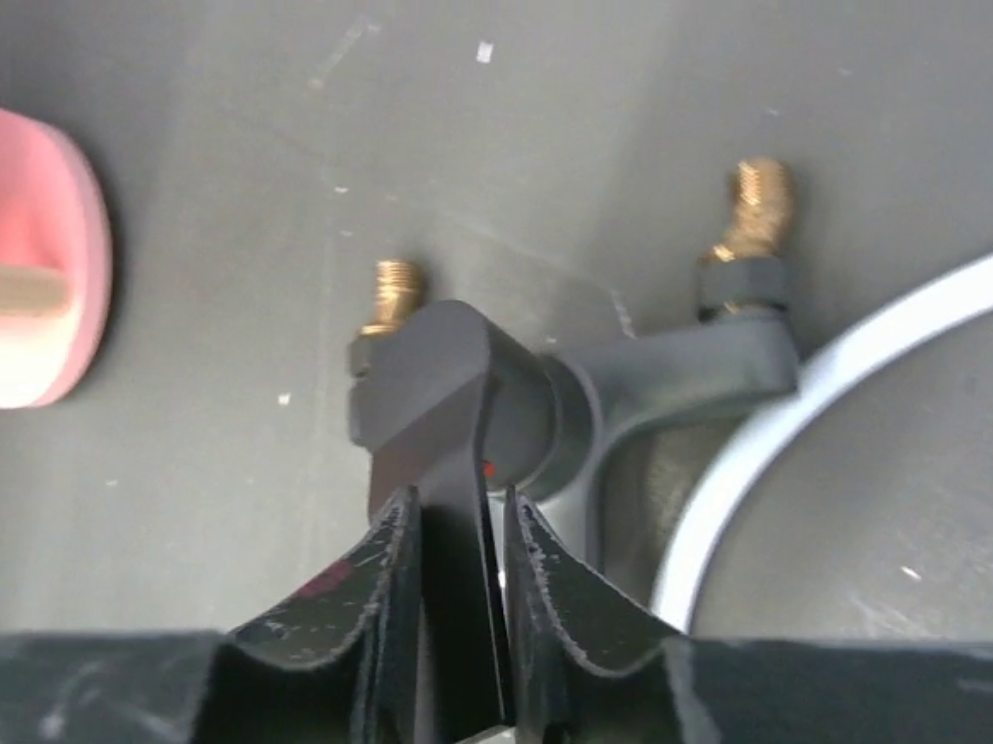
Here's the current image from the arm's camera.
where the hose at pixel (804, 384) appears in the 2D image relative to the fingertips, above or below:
above
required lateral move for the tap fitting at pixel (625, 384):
right
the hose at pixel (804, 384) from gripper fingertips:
12.6 cm
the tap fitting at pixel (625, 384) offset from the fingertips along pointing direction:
5.2 cm
